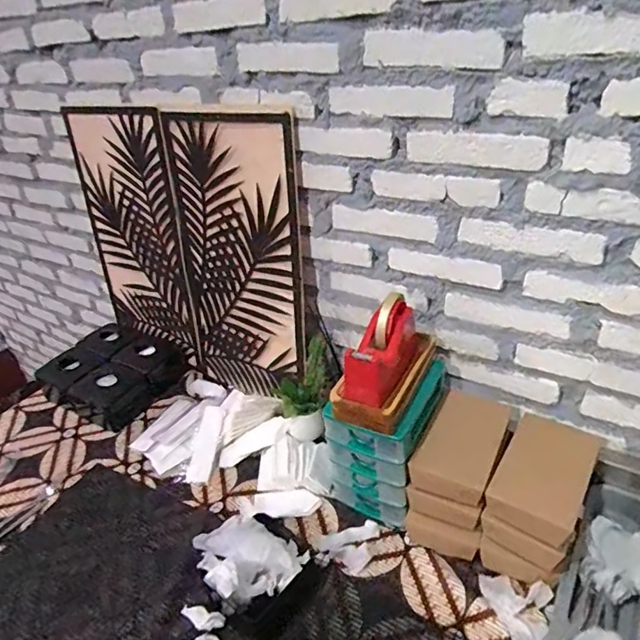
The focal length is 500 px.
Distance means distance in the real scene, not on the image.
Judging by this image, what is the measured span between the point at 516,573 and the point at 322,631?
0.926ft

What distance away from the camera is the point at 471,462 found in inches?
29.59

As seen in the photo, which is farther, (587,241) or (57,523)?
(57,523)

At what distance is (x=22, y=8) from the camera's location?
1.020m

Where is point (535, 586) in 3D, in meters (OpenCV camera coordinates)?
(0.297, 0.367, 0.697)

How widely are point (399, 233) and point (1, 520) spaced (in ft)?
2.891

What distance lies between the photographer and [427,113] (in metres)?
0.690

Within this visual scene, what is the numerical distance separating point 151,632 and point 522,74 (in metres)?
0.899

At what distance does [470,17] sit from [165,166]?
0.647 meters

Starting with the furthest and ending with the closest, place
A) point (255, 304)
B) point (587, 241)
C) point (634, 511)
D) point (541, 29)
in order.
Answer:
point (255, 304), point (634, 511), point (587, 241), point (541, 29)

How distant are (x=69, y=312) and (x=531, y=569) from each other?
5.237ft

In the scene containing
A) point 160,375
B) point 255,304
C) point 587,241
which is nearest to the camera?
point 587,241

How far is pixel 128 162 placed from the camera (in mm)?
1063

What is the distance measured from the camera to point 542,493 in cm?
69.1

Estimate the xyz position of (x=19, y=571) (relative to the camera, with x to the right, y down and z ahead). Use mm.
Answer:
(-503, 420, 839)

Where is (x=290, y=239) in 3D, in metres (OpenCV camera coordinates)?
(-0.053, -0.146, 0.897)

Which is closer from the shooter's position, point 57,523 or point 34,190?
point 57,523

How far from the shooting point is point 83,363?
118.1 centimetres

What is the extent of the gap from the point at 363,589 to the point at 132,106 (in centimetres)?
95.9

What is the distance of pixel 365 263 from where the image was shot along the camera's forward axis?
881 mm

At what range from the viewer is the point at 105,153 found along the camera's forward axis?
1.058m

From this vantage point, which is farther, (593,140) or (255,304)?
(255,304)

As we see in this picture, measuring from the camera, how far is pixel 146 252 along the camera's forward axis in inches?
45.09
